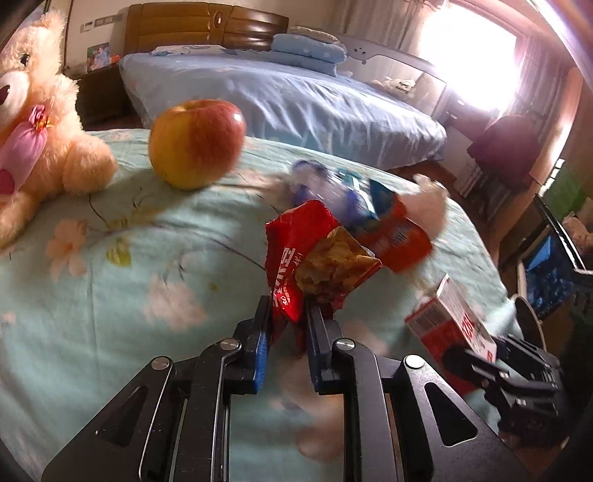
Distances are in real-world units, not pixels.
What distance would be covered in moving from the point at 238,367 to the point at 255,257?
0.336ft

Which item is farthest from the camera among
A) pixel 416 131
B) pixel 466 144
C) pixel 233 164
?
pixel 466 144

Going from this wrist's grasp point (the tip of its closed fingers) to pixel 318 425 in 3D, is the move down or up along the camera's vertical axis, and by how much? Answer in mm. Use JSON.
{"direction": "down", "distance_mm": 68}

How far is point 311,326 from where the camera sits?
8.9 centimetres

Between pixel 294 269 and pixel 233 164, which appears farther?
pixel 233 164

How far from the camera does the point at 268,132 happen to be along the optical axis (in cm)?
32.8

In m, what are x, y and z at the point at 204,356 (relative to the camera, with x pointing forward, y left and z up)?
(0.068, 0.028, -0.039)

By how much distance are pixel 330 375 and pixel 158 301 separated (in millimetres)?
112

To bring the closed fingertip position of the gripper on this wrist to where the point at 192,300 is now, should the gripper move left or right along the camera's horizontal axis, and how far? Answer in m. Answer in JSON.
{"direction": "left", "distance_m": 0.058}

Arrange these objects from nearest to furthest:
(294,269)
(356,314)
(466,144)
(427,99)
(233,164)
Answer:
(294,269) → (356,314) → (233,164) → (427,99) → (466,144)

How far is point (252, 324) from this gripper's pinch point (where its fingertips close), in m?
0.040

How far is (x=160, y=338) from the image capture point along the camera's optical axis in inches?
4.38

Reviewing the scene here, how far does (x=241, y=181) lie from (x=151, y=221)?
3.81 inches

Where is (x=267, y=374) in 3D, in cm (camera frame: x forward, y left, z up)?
(11.4, 1.0, -7.4)

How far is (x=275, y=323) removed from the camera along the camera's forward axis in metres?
0.101

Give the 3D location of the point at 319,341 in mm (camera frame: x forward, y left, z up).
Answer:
(80, -13, -36)

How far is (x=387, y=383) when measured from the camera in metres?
0.063

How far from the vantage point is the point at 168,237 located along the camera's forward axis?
159mm

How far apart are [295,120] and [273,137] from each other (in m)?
0.070

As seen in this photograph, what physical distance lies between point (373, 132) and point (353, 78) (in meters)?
1.773

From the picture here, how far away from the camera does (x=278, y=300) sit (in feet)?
0.319

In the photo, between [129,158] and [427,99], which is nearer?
[129,158]

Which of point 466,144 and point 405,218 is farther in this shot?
point 466,144

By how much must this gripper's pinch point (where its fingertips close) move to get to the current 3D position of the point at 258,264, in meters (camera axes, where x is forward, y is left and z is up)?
(0.033, 0.019, 0.020)

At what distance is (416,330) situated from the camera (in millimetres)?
127

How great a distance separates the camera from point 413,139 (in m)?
0.771

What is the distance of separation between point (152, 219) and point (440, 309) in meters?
0.220
